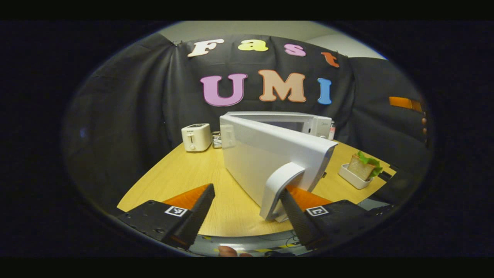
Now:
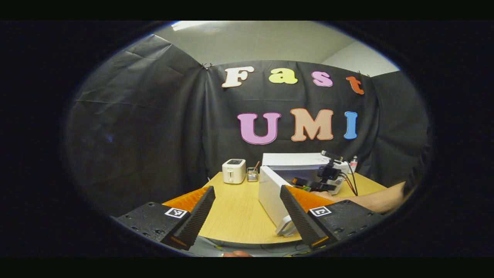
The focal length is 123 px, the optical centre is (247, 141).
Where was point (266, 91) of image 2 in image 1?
[233, 56]
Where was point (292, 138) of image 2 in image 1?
[261, 97]
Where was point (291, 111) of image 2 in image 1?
[259, 72]
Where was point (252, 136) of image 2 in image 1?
[216, 98]
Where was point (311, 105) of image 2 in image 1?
[281, 69]
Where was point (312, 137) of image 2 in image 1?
[282, 98]
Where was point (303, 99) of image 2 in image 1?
[273, 63]
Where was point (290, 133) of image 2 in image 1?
[258, 92]
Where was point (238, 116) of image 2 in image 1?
[201, 80]
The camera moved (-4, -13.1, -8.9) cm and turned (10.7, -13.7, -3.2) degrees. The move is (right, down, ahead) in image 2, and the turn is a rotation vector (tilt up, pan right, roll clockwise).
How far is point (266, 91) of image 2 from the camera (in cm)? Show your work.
Match in image 1: (233, 56)
Lens distortion: too large to triangulate
Estimated depth ≈ 86.6 cm
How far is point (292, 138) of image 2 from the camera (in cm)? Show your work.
Match in image 1: (261, 97)
Lens distortion: too large to triangulate
Estimated depth ≈ 85.5 cm
